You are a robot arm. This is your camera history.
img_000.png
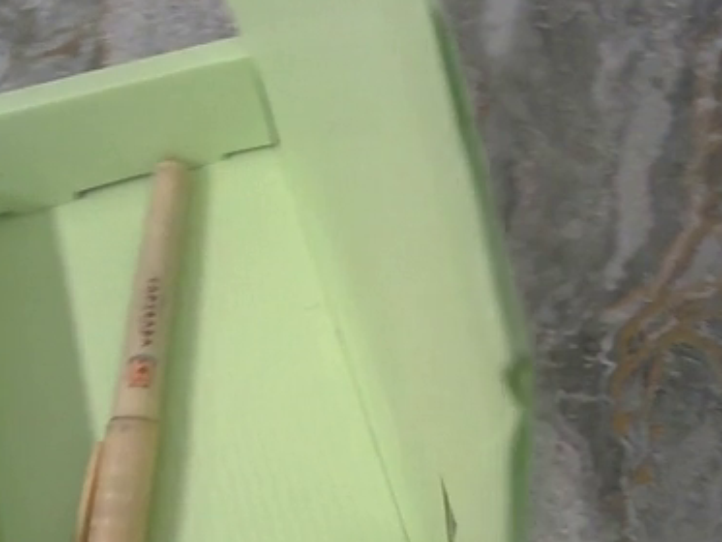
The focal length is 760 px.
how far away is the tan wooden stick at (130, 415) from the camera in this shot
0.205 meters
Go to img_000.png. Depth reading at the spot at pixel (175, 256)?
0.230 meters
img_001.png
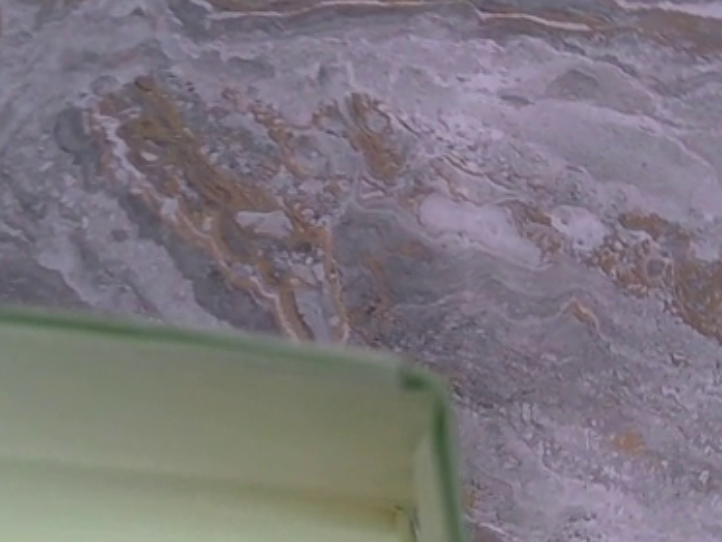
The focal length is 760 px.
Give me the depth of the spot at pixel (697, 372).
0.210 meters
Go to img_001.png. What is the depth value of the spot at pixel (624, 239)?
0.224 meters
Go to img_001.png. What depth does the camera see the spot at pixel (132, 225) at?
0.232 meters
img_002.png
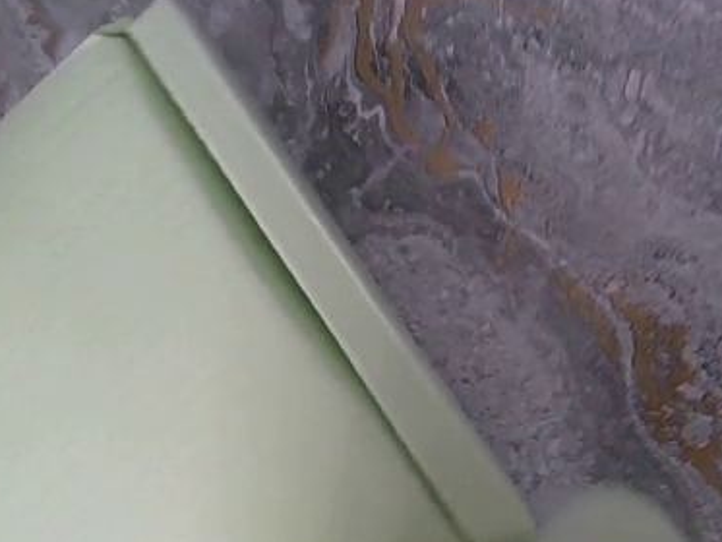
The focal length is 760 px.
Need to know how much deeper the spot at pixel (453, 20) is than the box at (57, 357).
0.030 meters
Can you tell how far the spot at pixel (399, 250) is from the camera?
0.149 meters
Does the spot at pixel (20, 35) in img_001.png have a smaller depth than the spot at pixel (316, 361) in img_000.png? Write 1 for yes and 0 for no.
0
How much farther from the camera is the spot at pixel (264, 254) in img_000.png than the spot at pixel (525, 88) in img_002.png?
0.090 meters
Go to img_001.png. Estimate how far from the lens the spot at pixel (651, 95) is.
0.237 meters
